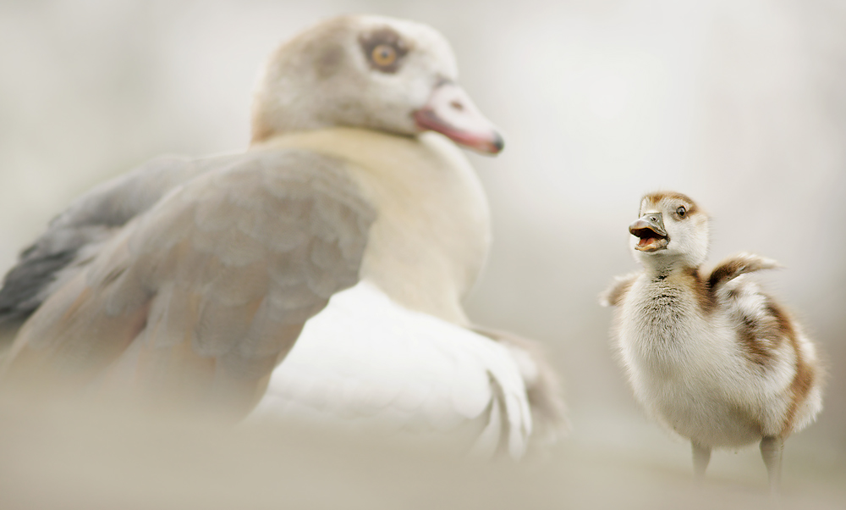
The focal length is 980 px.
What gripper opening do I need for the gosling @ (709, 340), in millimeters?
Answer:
Roughly 75 millimeters.
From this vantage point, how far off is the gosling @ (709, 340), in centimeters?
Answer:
44.2 centimeters or so.
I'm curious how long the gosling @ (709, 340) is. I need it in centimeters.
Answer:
It comes to about 14.5 centimeters.
